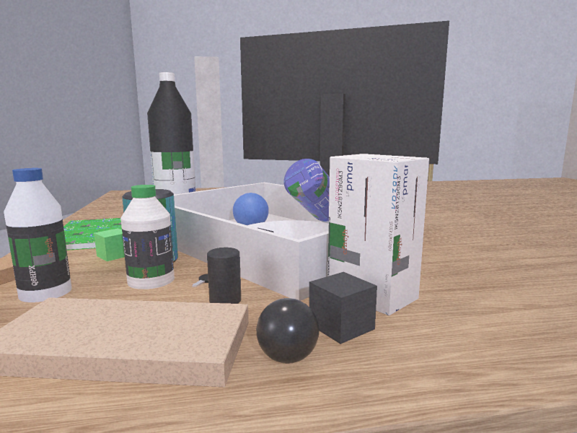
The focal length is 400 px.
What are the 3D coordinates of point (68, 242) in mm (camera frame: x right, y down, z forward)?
(-382, 44, 695)

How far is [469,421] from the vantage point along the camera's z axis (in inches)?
11.61

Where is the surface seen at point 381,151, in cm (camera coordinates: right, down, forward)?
(22.6, -15.9, 97.6)

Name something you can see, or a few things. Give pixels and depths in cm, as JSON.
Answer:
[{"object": "bottle", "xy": [147, 240], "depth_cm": 51.0}, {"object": "box", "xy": [379, 224], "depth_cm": 43.7}, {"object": "ball", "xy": [287, 330], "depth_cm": 33.4}, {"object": "cube", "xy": [109, 245], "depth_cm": 62.8}]

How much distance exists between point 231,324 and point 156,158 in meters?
0.53

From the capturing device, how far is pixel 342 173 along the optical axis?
1.518 ft

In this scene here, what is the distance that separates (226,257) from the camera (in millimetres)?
455

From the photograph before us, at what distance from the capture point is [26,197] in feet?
1.53

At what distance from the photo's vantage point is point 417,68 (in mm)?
910

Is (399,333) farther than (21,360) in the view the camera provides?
Yes

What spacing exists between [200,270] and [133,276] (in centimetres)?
10.0

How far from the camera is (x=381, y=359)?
365 millimetres

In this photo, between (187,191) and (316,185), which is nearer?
(316,185)

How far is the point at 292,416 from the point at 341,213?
242 mm

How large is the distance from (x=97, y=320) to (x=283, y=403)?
0.20 metres

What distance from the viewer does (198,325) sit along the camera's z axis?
0.38 meters

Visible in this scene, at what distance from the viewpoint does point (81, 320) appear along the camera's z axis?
1.288ft

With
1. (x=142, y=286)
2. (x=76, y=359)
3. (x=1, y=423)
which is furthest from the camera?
(x=142, y=286)
